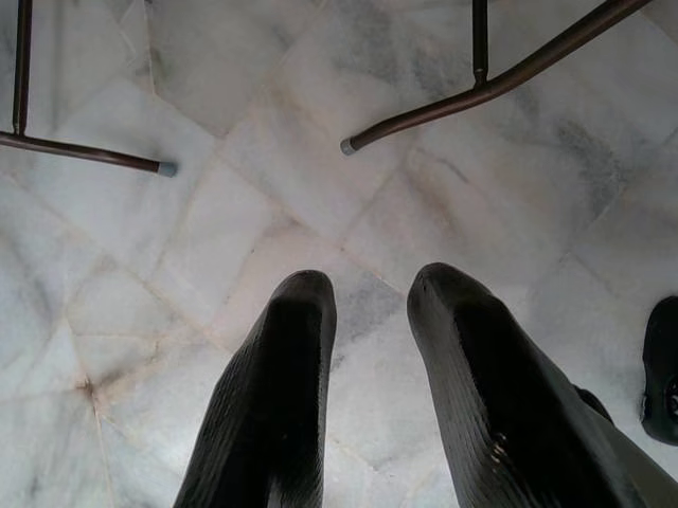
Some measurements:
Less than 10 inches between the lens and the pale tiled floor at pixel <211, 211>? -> nope
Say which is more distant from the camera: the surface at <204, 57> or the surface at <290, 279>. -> the surface at <204, 57>
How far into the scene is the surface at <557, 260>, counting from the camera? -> about 24.2 inches
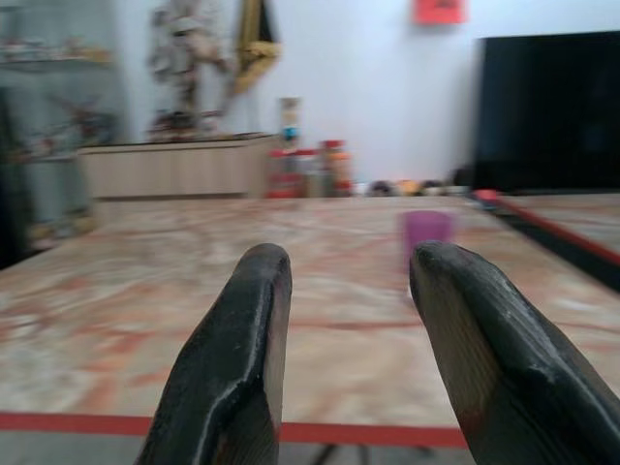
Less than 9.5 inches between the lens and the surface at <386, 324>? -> nope
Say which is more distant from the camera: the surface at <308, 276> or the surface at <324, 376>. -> the surface at <308, 276>
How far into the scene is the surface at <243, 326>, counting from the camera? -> about 2.5 inches
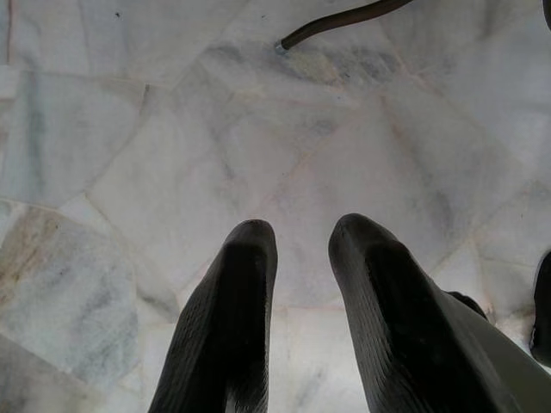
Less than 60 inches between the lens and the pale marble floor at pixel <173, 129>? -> yep
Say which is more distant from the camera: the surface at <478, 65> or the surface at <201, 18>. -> the surface at <201, 18>
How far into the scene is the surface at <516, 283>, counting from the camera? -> about 23.2 inches
